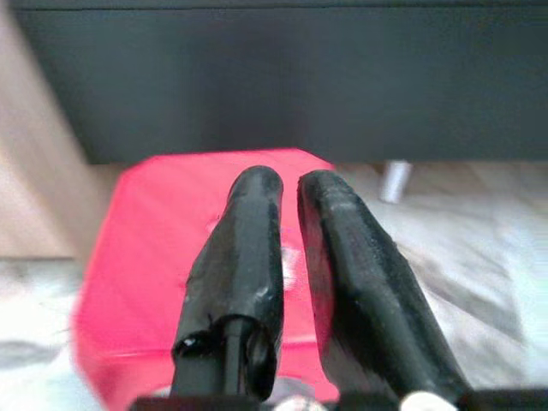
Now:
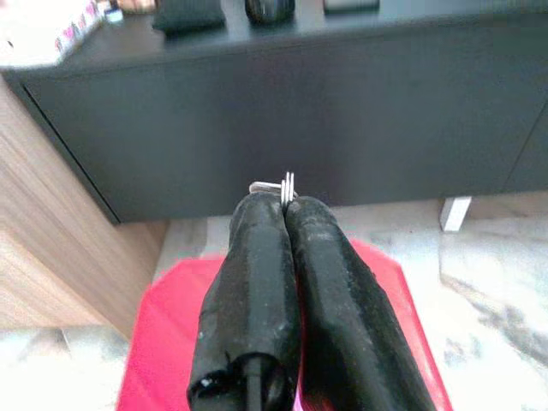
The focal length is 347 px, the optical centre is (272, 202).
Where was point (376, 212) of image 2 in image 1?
hidden
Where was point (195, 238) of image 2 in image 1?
hidden
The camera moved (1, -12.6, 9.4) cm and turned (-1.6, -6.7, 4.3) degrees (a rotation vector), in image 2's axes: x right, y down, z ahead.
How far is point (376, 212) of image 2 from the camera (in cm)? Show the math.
In image 1: hidden, so can't triangulate
Depth by eye ≈ 92.1 cm
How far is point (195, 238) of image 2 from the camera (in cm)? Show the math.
In image 1: hidden, so can't triangulate
Depth by eye ≈ 95.4 cm
